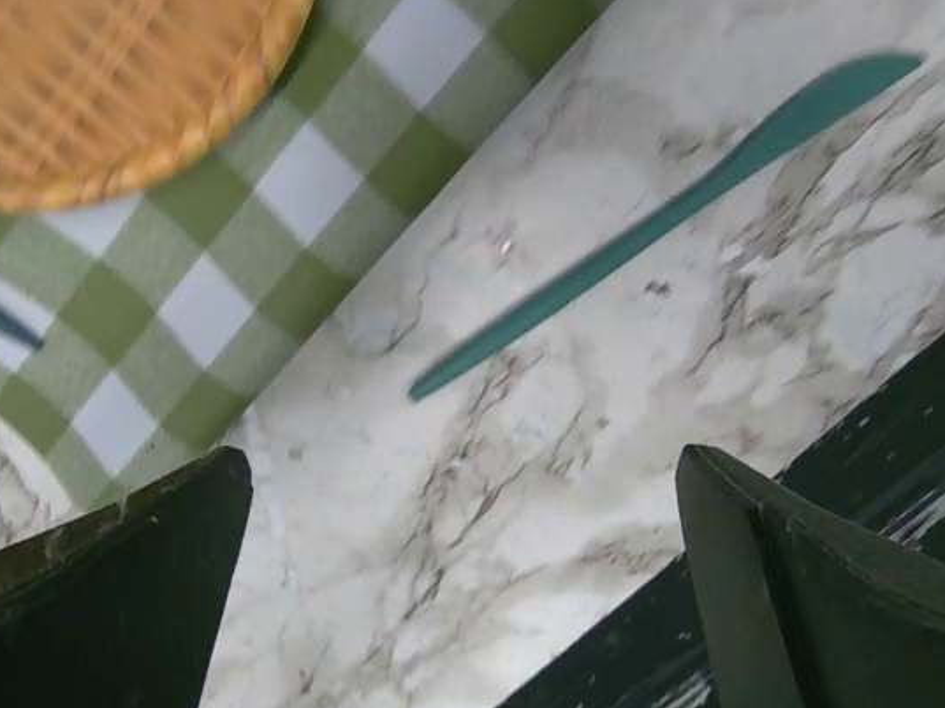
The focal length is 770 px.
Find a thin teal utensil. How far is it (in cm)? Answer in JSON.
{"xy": [829, 97], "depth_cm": 23.0}
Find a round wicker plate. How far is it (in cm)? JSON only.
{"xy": [6, 74], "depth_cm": 19.3}
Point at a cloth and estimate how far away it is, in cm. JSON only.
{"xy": [176, 282], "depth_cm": 22.9}
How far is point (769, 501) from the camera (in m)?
0.11
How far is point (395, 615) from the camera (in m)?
0.31
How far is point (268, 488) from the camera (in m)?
0.28
